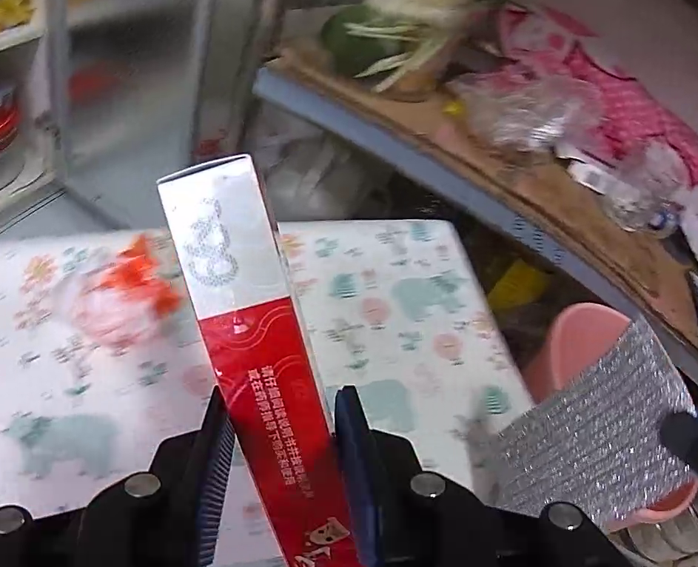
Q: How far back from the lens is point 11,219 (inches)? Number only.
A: 30.4
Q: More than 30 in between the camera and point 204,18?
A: no
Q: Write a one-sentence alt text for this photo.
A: A gripper holds a slim red and white box with Chinese text above a table covered in an animal-print cloth, beside a cluttered shelf.
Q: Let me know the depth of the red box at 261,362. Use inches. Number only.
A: 4.2
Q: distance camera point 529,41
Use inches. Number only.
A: 23.9
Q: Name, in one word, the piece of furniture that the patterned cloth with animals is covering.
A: Table
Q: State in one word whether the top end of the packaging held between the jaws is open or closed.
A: Closed
